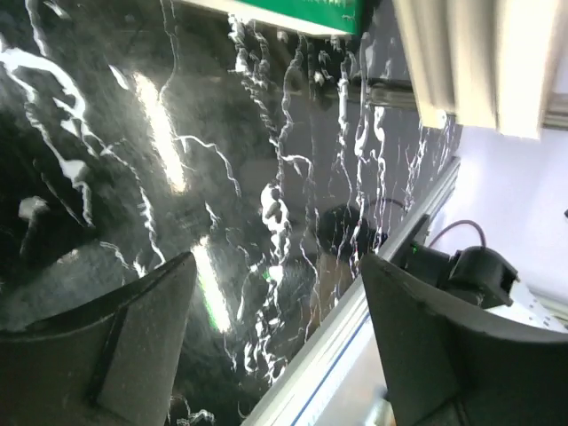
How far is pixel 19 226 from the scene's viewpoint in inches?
4.79

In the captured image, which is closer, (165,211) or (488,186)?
(165,211)

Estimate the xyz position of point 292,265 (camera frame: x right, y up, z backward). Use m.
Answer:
(0.006, -0.041, -0.288)

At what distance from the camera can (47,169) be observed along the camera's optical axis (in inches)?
4.87

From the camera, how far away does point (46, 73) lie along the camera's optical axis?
115 mm

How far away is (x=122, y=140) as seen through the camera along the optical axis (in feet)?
0.47

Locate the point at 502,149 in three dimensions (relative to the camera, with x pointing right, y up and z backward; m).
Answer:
(0.431, 0.132, -0.679)

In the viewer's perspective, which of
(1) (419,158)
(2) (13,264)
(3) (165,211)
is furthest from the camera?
(1) (419,158)

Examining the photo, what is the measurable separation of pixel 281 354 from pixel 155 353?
0.24 m

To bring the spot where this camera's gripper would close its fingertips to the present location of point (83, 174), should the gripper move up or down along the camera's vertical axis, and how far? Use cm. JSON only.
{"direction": "up", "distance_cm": 3.6}

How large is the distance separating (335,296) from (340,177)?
0.483 feet

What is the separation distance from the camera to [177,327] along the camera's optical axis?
126mm

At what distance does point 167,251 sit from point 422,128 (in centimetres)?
40.4

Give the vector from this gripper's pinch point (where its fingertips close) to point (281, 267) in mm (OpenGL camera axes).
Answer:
(-1, -21, -126)

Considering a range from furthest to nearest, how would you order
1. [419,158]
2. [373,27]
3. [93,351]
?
1. [419,158]
2. [373,27]
3. [93,351]

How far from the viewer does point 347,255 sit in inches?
15.00

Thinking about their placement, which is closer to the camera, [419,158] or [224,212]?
[224,212]

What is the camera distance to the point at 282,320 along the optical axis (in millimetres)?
304

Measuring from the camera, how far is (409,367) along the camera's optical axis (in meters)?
0.10

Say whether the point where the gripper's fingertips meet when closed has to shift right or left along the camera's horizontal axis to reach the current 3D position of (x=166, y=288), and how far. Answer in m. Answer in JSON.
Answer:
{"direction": "left", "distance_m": 0.037}

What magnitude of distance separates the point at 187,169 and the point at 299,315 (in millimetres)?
203

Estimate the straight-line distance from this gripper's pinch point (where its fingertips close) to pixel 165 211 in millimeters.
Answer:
65

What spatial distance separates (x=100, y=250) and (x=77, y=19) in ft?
0.29

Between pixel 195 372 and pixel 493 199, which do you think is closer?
pixel 195 372

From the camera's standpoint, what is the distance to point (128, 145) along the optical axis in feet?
0.48

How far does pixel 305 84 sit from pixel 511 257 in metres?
0.75

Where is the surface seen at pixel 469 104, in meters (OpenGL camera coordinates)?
(0.123, 0.075, -0.229)
